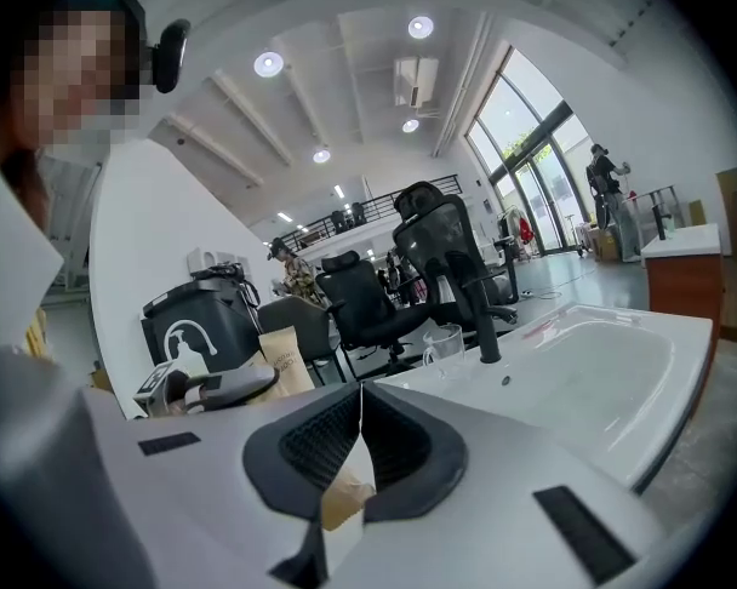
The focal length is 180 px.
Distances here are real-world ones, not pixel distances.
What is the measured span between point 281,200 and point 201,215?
13.051ft

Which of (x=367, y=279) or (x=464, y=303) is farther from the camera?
(x=367, y=279)

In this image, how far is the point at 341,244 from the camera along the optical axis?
5586 millimetres

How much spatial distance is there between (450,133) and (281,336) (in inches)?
265.16

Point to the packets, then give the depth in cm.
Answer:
(281, 359), 19.4 cm

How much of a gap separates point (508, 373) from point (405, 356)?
39.49 inches

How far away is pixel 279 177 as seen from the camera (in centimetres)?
503.5

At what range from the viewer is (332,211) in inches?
228.80

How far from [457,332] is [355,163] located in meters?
6.534

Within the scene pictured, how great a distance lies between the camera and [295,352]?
8.01 inches

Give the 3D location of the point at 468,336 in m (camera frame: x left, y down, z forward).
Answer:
(-0.720, 0.301, 1.215)

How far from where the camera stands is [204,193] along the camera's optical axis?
210.0 cm

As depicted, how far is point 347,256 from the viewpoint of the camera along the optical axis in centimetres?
160.6

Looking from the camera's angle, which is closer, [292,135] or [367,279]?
[367,279]

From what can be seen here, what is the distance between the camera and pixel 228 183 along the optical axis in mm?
4445

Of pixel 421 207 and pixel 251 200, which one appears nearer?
pixel 421 207

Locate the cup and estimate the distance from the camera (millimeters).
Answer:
(445, 343), 329 millimeters

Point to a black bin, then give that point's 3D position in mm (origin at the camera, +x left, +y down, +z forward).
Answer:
(196, 333), at (833, 195, 681)

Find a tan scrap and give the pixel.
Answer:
(344,501)

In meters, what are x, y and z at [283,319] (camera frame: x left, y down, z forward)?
(0.484, 0.142, 0.975)

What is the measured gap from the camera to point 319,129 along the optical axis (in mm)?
4075
